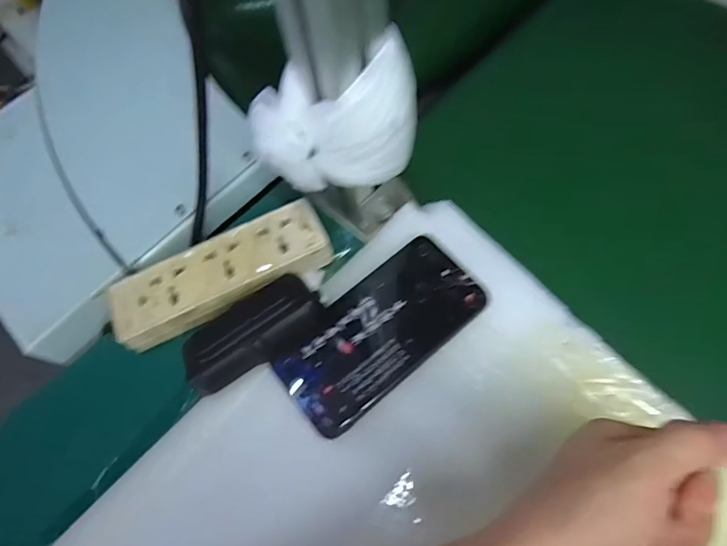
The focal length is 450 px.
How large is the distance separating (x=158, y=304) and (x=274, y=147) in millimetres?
155

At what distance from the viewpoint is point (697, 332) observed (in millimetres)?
618

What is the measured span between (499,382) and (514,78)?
69.5 cm

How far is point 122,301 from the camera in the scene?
1.121 ft

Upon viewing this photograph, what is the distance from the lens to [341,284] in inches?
13.77

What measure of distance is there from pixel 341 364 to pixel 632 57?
72.8cm

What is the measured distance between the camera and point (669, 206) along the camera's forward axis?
0.684 meters

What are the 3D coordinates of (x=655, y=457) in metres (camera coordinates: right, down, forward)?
(0.127, 0.080, 0.198)

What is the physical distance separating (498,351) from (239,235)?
0.216 m

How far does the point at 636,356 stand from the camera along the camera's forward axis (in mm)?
680

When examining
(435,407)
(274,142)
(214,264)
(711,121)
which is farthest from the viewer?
(711,121)

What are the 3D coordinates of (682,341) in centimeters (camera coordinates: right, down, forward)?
(44.3, 9.5, 63.0)

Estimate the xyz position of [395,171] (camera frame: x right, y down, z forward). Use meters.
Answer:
(0.022, -0.069, 0.308)

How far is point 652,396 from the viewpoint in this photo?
0.976ft

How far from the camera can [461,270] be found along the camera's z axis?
340 millimetres

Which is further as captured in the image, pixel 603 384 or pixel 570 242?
pixel 570 242

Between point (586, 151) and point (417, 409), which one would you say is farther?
point (586, 151)

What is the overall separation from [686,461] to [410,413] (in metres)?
0.161

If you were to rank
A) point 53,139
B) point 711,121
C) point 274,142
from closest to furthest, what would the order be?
1. point 274,142
2. point 53,139
3. point 711,121

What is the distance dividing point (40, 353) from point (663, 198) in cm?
80.4

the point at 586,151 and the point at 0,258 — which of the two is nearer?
the point at 0,258

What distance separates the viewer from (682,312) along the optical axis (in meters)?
0.641

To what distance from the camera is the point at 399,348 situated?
0.319 metres
